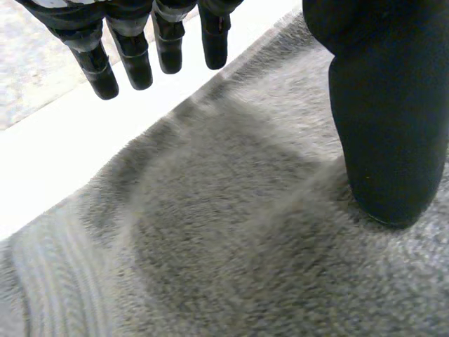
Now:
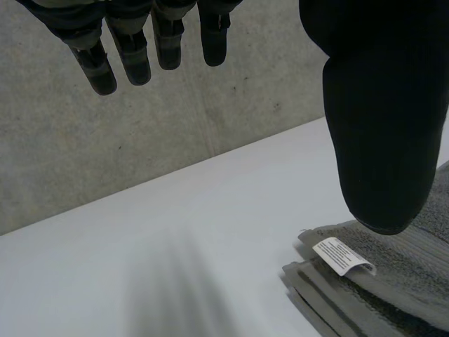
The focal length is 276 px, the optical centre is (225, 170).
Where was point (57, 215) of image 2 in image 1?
out of view
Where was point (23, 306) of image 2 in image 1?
out of view
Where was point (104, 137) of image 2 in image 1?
out of view
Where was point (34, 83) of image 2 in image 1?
out of view
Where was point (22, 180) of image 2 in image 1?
out of view
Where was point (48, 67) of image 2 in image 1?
out of view
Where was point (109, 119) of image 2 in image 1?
out of view
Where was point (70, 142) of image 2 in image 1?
out of view
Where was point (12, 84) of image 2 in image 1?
out of view
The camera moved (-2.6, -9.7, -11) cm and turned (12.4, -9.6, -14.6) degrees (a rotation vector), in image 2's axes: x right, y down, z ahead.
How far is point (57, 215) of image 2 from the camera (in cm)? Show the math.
In image 1: out of view, so can't triangulate
Depth ≈ 61.9 cm
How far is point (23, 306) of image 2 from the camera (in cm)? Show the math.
In image 1: out of view, so can't triangulate
Depth ≈ 36.2 cm
